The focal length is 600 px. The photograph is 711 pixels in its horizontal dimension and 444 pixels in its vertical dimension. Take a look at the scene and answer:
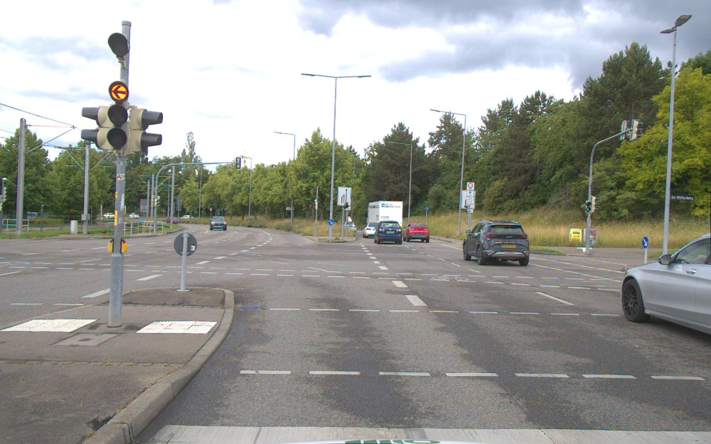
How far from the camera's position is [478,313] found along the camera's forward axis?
9886 millimetres

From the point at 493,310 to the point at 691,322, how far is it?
3.16 meters

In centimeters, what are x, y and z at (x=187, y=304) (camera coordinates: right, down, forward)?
(-296, 139, 1015)

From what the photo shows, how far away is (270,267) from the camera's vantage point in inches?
752

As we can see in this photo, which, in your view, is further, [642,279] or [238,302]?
[238,302]

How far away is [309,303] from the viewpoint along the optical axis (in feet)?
35.5

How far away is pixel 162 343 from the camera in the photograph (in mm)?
7045

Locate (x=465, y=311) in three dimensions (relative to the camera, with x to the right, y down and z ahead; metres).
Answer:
(1.77, 1.50, 10.11)

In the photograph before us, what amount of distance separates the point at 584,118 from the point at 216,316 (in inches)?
2147

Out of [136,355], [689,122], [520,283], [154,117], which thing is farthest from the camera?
[689,122]

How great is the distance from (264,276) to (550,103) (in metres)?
60.8

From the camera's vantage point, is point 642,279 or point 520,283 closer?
point 642,279

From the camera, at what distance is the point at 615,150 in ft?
173

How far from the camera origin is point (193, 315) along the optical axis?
9107 millimetres

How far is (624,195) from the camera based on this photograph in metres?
47.7

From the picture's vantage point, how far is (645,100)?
2153 inches

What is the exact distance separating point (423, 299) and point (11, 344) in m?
7.03

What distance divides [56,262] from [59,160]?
65.5m

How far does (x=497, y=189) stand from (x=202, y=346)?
220 feet

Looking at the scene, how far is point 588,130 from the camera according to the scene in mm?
54717

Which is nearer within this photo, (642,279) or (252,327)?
(252,327)

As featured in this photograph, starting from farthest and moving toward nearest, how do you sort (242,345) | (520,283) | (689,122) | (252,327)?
1. (689,122)
2. (520,283)
3. (252,327)
4. (242,345)

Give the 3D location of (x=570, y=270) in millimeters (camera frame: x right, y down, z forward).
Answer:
(7082, 1684, 20197)
